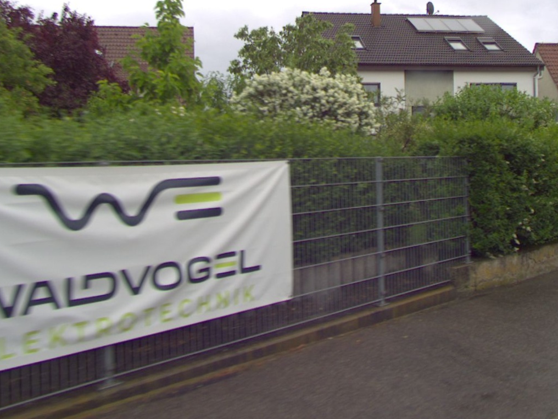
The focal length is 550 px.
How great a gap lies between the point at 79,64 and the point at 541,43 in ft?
102

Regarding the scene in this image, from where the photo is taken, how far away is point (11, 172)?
9.19ft

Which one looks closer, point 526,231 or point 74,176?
point 74,176

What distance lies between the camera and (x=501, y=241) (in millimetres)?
6099

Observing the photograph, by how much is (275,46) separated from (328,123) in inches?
496

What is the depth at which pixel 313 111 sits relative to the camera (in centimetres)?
635

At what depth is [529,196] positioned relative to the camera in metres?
6.29

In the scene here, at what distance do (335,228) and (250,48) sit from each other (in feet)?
49.2

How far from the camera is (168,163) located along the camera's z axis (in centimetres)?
342

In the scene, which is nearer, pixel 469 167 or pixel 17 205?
pixel 17 205

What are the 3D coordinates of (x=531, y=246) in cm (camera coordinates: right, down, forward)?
(309, 42, 678)

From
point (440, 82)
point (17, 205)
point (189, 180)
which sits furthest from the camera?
point (440, 82)

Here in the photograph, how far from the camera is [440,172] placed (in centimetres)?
564

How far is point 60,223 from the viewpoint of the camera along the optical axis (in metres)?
2.97

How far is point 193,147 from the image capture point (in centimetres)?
415

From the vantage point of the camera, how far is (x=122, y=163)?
3.67m

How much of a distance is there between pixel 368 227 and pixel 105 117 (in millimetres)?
2759

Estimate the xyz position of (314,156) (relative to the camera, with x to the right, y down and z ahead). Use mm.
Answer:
(292, -415, 4428)

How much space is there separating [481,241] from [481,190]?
0.52 metres

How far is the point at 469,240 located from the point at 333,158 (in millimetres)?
1886

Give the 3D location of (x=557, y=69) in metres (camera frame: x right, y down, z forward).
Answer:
(17.43, -8.43, 33.81)

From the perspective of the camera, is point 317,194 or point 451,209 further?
point 451,209

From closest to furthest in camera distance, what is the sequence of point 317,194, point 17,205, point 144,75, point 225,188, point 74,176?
point 17,205, point 74,176, point 225,188, point 317,194, point 144,75
